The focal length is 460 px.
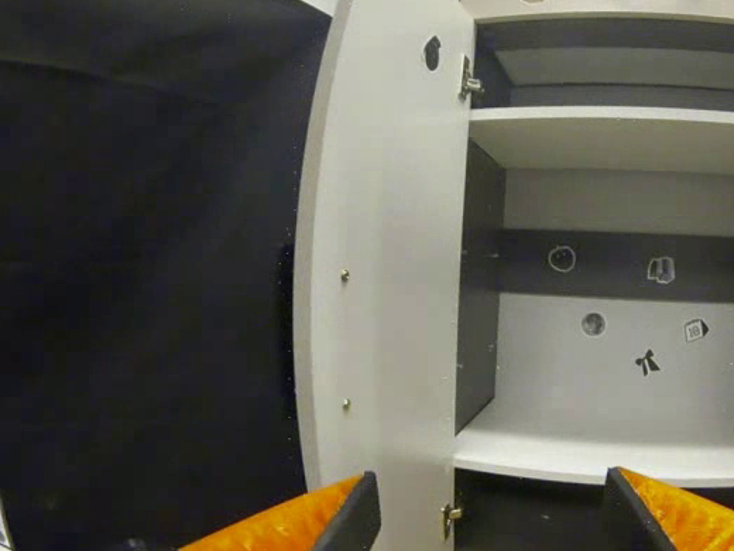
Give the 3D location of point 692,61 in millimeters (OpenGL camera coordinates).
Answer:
(435, 364, -463)

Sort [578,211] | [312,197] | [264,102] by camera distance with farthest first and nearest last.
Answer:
[264,102] → [578,211] → [312,197]

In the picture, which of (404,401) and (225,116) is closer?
(404,401)

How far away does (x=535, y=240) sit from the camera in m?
0.72

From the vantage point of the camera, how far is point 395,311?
382 mm

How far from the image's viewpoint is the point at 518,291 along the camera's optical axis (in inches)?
29.17

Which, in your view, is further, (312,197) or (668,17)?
(668,17)

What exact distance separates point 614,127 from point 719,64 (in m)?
0.26

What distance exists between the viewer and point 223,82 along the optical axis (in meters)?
0.94

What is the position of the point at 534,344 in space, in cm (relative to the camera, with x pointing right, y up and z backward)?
(28.1, -13.5, -73.5)

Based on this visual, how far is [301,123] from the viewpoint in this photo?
1.15 meters

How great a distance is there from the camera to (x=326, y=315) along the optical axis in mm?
301

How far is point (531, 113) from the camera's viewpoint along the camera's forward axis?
0.46 m

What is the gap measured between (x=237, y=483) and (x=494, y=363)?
81.0cm

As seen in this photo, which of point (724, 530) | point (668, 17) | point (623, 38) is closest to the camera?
point (724, 530)

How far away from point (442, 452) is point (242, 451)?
79.0cm

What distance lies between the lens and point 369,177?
1.087ft

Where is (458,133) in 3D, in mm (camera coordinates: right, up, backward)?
(91, 175, -468)

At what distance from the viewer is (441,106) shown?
1.396 feet

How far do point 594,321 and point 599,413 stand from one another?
17.8 centimetres

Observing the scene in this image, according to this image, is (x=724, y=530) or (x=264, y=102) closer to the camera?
(x=724, y=530)

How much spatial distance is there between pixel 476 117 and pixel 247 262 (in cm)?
74.9

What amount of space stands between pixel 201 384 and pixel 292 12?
106.0 cm
